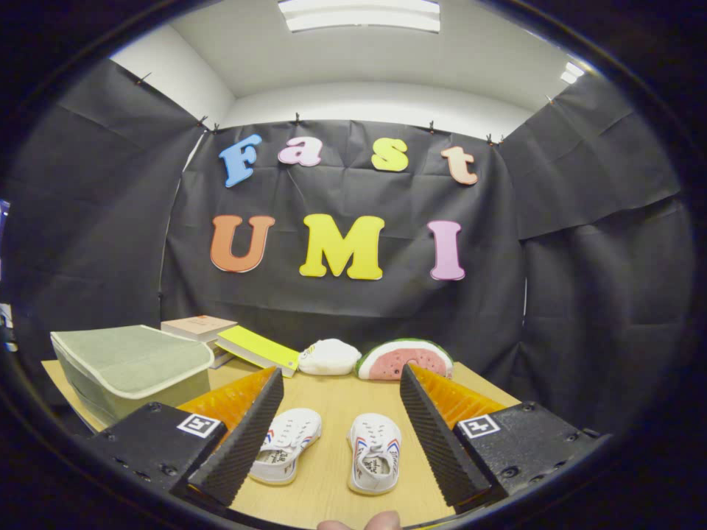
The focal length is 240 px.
Euclidean the white plush at (x=328, y=357)–the spot at pixel (x=303, y=274) = 47.6 centimeters
spatial distance the spot at pixel (x=333, y=185) to the spot at pixel (x=155, y=237) = 98.7 centimeters
range to the spot at pixel (x=333, y=185) = 108.7 centimeters
